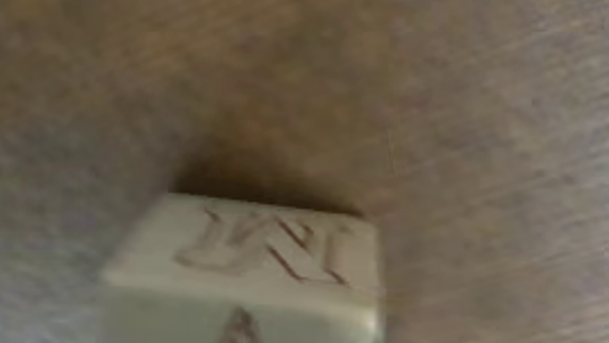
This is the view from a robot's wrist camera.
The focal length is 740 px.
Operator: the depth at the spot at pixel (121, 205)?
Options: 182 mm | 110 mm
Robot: 110 mm
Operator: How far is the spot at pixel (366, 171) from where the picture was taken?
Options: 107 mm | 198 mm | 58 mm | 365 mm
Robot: 107 mm
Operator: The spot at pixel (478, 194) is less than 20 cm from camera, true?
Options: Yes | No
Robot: Yes
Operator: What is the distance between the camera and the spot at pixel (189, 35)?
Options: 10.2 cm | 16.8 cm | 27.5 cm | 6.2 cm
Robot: 10.2 cm
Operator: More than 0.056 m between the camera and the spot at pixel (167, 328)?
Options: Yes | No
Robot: Yes
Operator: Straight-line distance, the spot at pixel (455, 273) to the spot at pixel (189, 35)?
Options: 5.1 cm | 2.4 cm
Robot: 5.1 cm
